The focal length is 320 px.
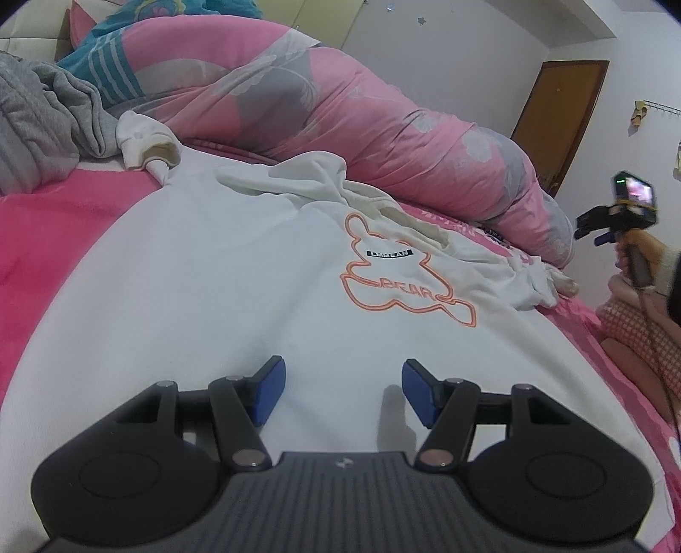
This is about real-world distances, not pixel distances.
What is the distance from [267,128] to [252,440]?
52.1 centimetres

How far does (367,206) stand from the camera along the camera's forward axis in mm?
413

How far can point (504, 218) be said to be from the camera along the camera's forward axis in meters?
0.787

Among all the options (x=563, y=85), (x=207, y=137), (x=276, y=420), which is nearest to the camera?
(x=276, y=420)

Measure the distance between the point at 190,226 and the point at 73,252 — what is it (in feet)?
0.309

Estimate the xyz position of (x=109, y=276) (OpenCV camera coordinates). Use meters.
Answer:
(-0.126, -0.008, 0.137)

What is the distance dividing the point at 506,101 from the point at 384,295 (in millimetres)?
2883

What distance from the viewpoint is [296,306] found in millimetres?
192

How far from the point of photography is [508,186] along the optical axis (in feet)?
2.298

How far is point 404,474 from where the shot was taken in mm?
56

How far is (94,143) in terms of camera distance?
271mm

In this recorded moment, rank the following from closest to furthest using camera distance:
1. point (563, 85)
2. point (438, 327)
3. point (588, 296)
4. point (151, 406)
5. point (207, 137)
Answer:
point (151, 406)
point (438, 327)
point (207, 137)
point (588, 296)
point (563, 85)

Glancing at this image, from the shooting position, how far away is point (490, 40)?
6.009 ft

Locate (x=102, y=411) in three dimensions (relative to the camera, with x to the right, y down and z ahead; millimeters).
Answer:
(-91, 45, 88)

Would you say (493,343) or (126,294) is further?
(493,343)

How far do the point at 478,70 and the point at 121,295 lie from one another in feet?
9.538

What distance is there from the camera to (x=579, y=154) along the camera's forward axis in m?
1.548

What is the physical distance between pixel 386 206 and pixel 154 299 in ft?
1.188

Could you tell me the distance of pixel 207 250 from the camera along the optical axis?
0.204 m

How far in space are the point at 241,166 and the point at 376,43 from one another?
7.641ft

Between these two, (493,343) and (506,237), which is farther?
(506,237)

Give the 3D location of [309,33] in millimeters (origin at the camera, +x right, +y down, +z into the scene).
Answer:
(-214, -1660, 1532)
